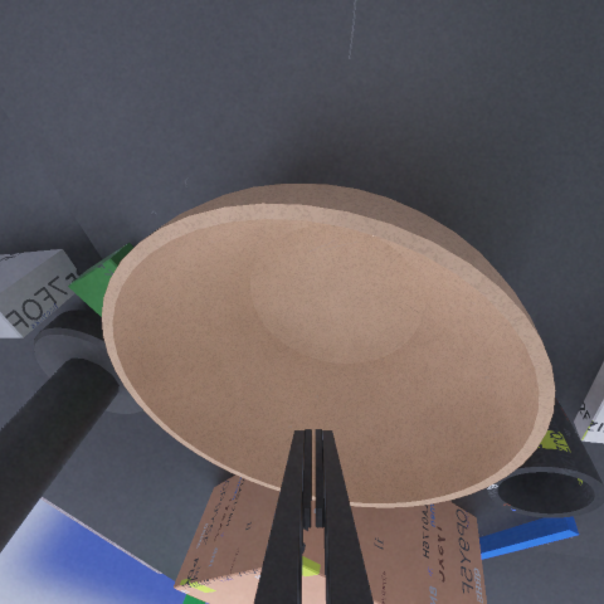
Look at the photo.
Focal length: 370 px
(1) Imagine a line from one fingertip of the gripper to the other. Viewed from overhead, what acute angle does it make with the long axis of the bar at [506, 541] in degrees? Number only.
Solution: 64
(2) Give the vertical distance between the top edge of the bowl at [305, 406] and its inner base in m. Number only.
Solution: 0.062
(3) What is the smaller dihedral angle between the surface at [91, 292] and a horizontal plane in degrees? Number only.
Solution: 0
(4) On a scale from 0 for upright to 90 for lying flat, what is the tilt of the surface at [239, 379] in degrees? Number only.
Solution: 34
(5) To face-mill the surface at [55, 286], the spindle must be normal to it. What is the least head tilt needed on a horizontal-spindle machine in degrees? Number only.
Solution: 0
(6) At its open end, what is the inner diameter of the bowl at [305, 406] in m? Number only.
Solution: 0.154
